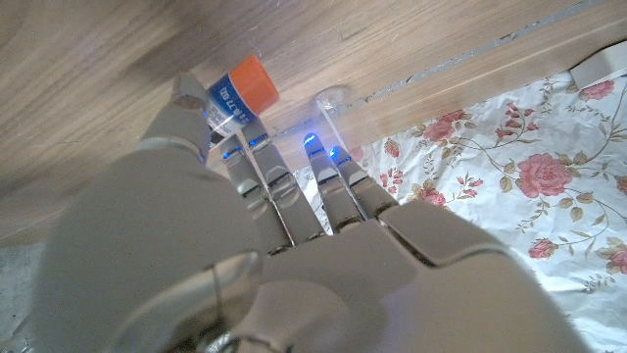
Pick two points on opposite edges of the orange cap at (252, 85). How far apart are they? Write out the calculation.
Physical span ≈ 1.8 cm
Edges: (240, 94), (268, 75)
Apparent span = √((268 − 240)² + (94 − 75)²) = 34 px
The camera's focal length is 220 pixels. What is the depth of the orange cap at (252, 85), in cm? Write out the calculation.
Depth = focal length × physical span / apparent span = 220 × 1.8 / 34 = 11.6 cm
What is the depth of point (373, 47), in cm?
21.4
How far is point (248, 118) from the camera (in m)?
0.128
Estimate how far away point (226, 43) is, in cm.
16.3
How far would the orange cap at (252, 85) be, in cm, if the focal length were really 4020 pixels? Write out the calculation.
Depth = focal length × physical span / apparent span = 4020 × 1.8 / 34 = 212.8 cm
